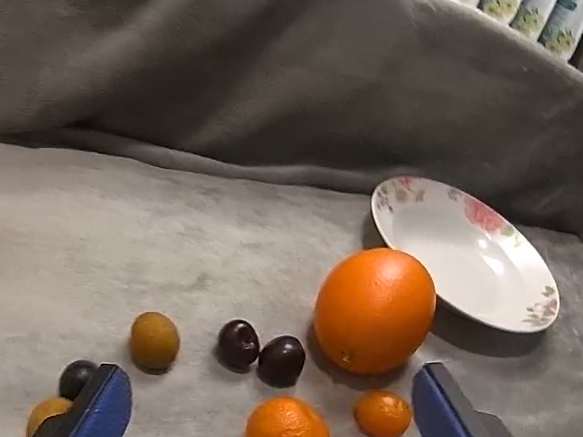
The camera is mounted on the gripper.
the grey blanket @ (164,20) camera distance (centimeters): 27.5
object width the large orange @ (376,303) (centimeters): 6.3
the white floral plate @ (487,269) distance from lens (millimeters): 370
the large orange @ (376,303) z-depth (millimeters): 224
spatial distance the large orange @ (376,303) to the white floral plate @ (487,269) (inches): 7.8
